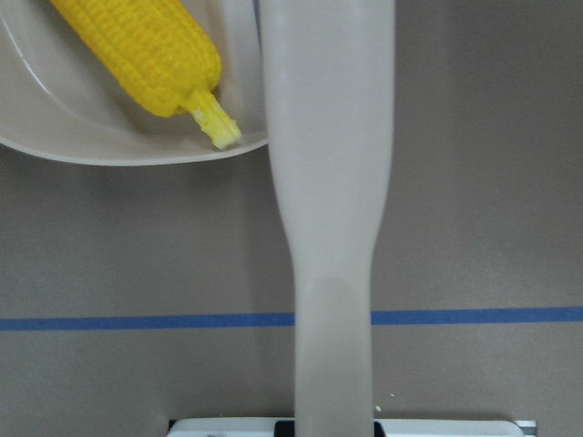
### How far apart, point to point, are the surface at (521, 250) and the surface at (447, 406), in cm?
Roughly 12.0 cm

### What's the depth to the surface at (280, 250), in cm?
Roughly 27.4 cm

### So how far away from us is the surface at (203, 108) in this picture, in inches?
Roughly 8.6 in

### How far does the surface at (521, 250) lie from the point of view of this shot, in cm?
Roughly 25.2 cm

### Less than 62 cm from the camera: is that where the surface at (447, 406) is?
Yes

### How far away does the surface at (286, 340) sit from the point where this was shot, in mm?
Roughly 292 mm

